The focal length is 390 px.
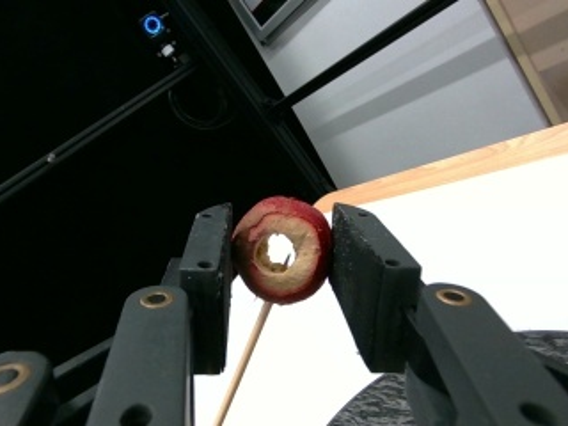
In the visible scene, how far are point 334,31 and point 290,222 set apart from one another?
5.105 ft

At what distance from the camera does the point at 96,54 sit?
121.1cm

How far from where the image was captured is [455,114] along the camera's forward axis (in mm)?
1415

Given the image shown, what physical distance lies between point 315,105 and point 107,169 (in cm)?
90.5

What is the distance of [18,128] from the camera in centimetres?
104.0

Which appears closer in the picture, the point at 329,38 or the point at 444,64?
the point at 444,64

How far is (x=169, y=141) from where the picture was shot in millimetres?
1344

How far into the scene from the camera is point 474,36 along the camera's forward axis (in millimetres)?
1259

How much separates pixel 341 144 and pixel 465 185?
1363 mm

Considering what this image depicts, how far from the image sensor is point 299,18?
1.506m

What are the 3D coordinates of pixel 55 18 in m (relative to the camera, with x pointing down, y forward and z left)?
(-0.610, 1.141, 0.714)

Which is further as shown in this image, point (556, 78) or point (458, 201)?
point (556, 78)

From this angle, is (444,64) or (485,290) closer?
(485,290)

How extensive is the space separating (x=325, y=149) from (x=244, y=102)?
1.640ft

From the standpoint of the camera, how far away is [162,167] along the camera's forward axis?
4.319 feet

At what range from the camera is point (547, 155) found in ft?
1.186

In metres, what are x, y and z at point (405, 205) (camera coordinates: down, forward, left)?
(-0.009, 0.421, -0.128)

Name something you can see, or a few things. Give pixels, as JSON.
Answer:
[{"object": "skewer", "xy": [244, 364]}]
